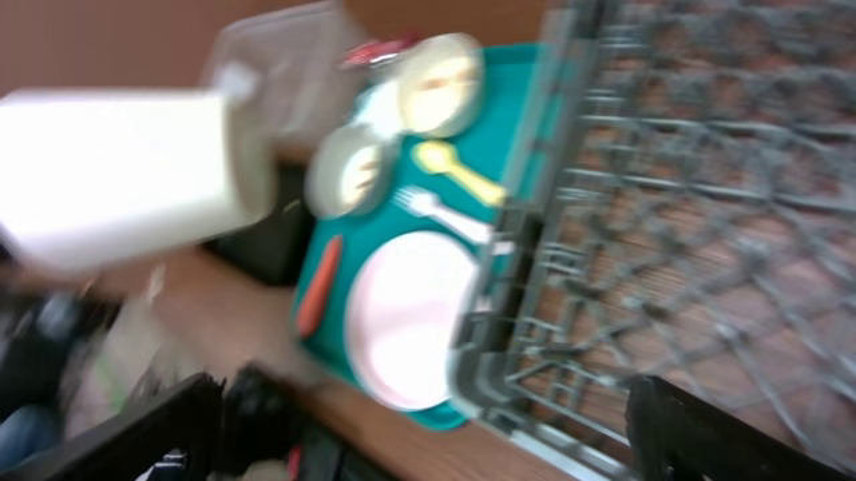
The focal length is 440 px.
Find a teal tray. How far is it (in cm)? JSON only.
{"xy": [483, 144], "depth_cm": 48.0}
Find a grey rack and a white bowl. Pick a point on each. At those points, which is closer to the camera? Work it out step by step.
Grey rack: at (676, 278), depth ~ 33.5 cm
White bowl: at (438, 102), depth ~ 52.2 cm
Comparison: 33.5 < 52.2
Closer to the camera: grey rack
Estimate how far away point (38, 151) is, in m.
0.195
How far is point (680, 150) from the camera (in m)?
0.350
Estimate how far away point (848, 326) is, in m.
0.270
